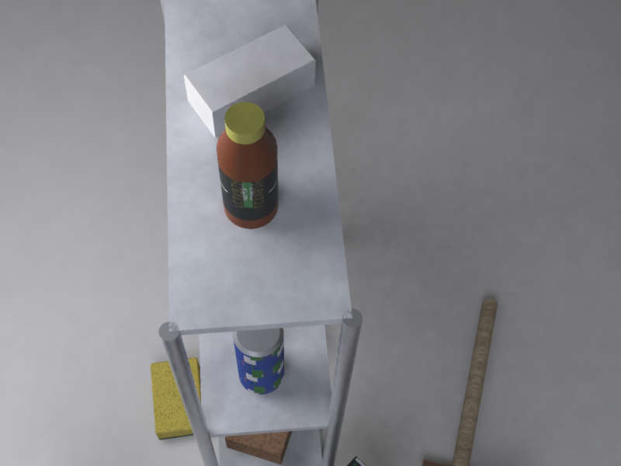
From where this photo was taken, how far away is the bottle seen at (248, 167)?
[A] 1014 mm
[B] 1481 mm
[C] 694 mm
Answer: C
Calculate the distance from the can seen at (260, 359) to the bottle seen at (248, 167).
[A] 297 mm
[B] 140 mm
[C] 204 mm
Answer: A
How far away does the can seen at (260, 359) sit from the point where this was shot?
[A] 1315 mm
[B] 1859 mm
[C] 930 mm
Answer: C
